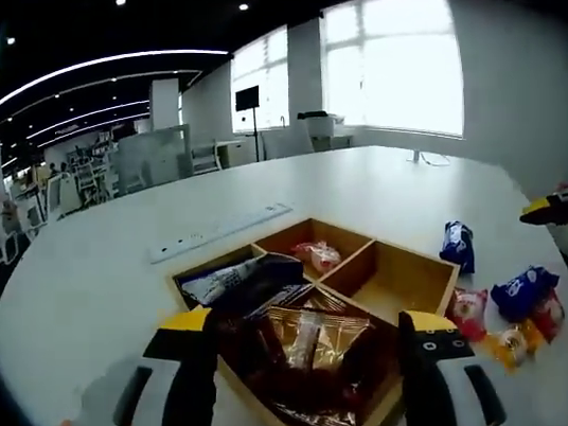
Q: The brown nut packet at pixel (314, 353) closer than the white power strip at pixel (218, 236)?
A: yes
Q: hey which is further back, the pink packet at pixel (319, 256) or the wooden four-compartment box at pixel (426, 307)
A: pink packet
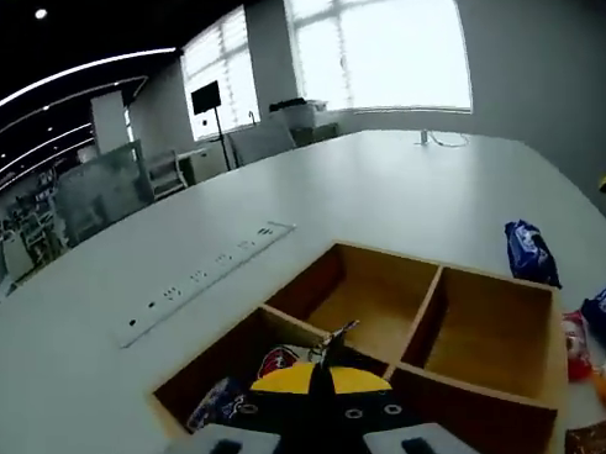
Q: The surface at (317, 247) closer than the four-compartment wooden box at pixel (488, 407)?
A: no
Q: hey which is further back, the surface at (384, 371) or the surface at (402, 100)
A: surface at (402, 100)
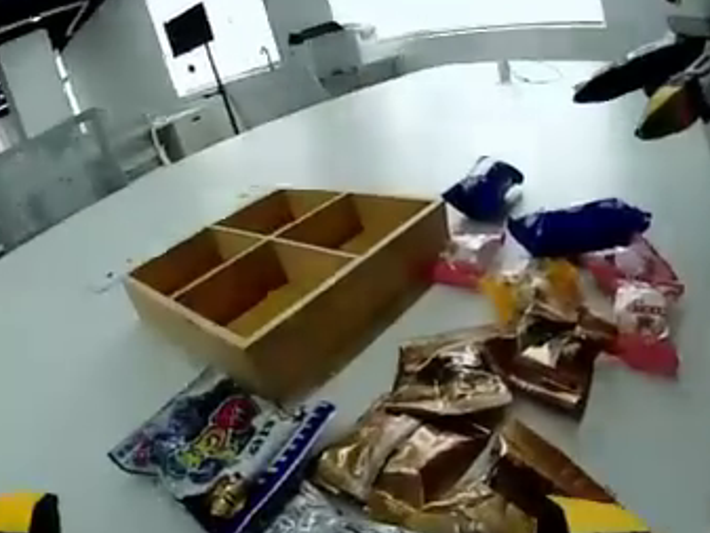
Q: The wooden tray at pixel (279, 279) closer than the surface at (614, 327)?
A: no
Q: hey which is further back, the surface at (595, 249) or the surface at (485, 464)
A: surface at (595, 249)
